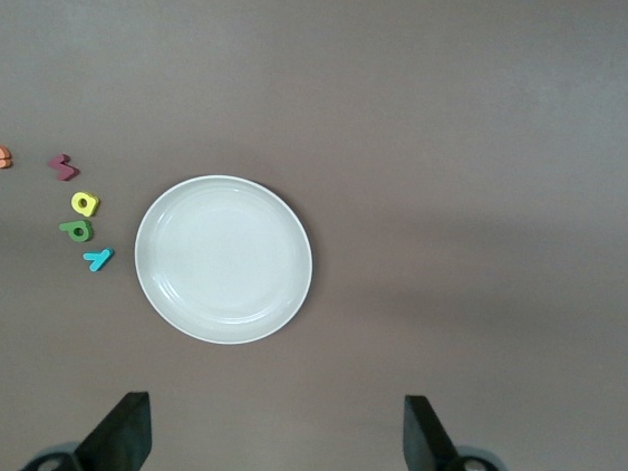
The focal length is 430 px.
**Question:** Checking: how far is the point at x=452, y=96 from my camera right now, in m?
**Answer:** Roughly 0.454 m from the viewpoint.

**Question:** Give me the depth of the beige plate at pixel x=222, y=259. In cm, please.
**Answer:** The camera is 50.1 cm from the beige plate at pixel x=222, y=259.

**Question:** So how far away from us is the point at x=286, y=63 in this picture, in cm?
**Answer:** 44.8 cm or so.

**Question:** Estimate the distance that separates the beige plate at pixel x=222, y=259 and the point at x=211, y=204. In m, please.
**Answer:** roughly 0.065 m

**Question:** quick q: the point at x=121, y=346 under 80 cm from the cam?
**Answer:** Yes

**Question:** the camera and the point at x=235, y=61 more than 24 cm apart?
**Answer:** Yes

